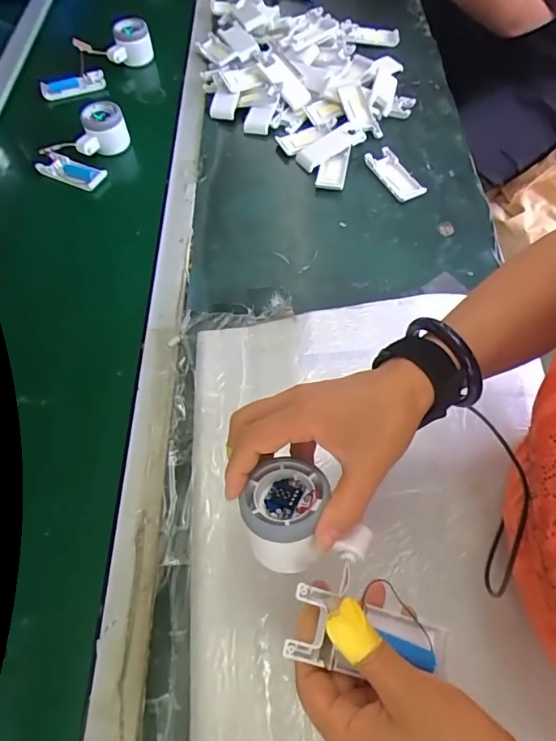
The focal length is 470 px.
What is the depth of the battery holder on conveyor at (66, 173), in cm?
68.3
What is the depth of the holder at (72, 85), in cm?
79.1
